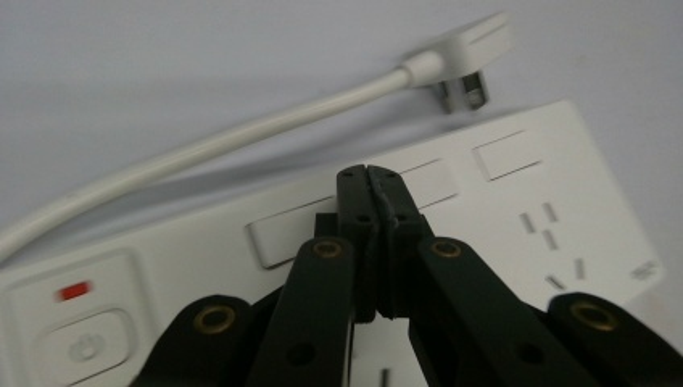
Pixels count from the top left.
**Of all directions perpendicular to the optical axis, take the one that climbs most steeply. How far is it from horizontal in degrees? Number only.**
22

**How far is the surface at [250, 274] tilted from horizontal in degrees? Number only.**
1

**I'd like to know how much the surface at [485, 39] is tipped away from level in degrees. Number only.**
27

